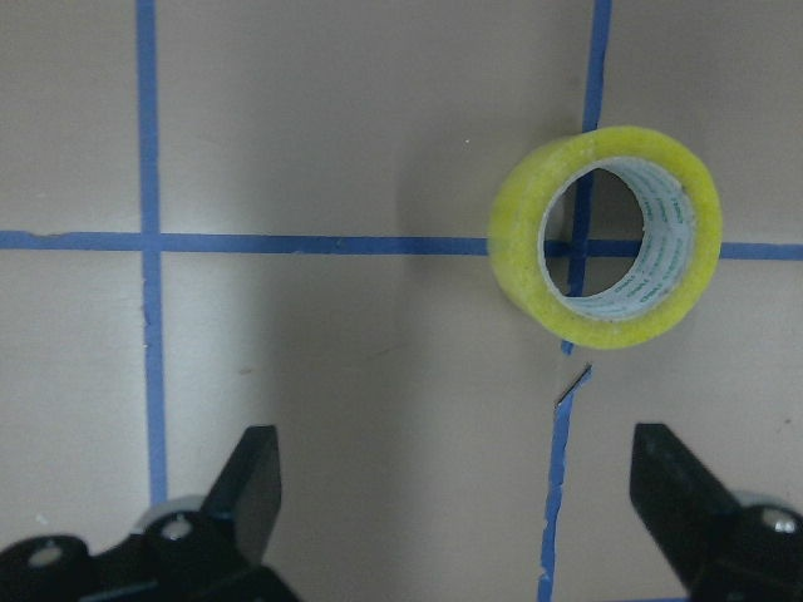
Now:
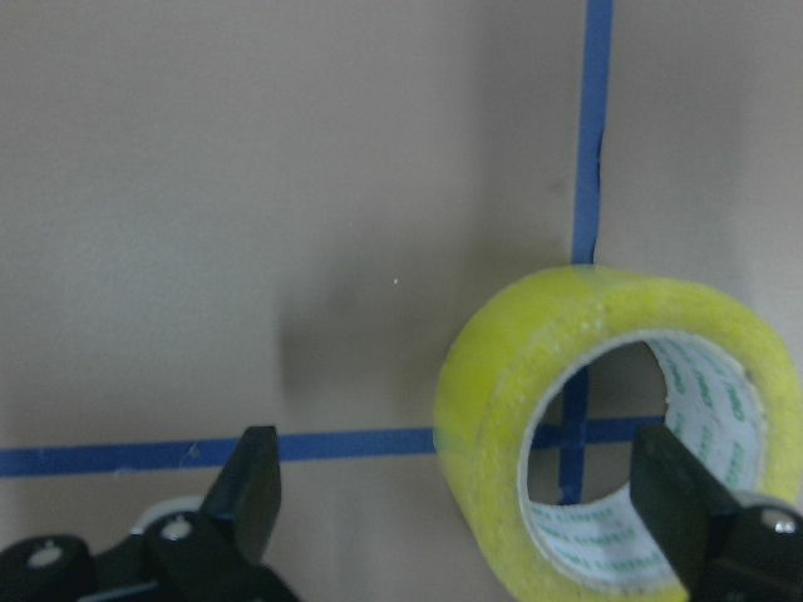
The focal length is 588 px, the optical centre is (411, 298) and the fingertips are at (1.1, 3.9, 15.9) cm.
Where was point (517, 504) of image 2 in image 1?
[537, 258]
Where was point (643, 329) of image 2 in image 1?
[617, 156]
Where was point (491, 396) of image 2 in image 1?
[524, 192]
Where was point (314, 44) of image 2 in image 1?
out of view
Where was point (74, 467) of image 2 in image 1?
[270, 248]
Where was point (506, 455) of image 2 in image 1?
[531, 227]
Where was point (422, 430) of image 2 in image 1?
[479, 239]
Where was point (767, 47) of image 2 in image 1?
out of view
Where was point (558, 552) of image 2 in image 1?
[561, 297]
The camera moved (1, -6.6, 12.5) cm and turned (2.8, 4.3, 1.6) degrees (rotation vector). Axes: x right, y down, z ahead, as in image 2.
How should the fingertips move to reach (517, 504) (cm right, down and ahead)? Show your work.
Match in image 1: (537, 258)
Lens distortion: small
With the camera's turn undone = (537, 258) rotated by (-2.8, -4.3, -1.6) degrees = (491, 284)
Shift in y = 284 − 504 = -220 px
Pixels from centre = 284 − 298 = -14 px
Depth = (focal length × move down − pixels from centre × move ahead) / shift = (588 × (-6.6) − (-14) × 12.5) / (-220) = (-3880.8 − (-175)) / (-220) = -3705.8 / (-220) = 16.8 cm
Right of the camera = (x − centre x) × depth / focal length = (517 − 411) × 16.8 / 588 = 3.0 cm
Down from the camera = (y − centre y) × depth / focal length = (504 − 298) × 16.8 / 588 = 5.9 cm
Offset = (right, down, depth) − fingertips = (3.0, 5.9, 16.8) − (1.1, 3.9, 15.9) = (1.9, 2.0, 0.9) cm
Is that point where the fingertips would close? no
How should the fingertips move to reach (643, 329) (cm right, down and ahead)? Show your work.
Match in image 1: (617, 156)
Lens distortion: small
With the camera's turn undone = (617, 156) rotated by (-2.8, -4.3, -1.6) degrees = (563, 184)
Shift in y = 184 − 329 = -145 px
Pixels from centre = 184 − 298 = -114 px
Depth = (focal length × move down − pixels from centre × move ahead) / shift = (588 × (-6.6) − (-114) × 12.5) / (-145) = (-3880.8 − (-1425)) / (-145) = -2455.8 / (-145) = 16.9 cm
Right of the camera = (x − centre x) × depth / focal length = (643 − 411) × 16.9 / 588 = 6.7 cm
Down from the camera = (y − centre y) × depth / focal length = (329 − 298) × 16.9 / 588 = 0.9 cm
Offset = (right, down, depth) − fingertips = (6.7, 0.9, 16.9) − (1.1, 3.9, 15.9) = (5.6, -3.0, 1.0) cm
Is that point where the fingertips would close? no
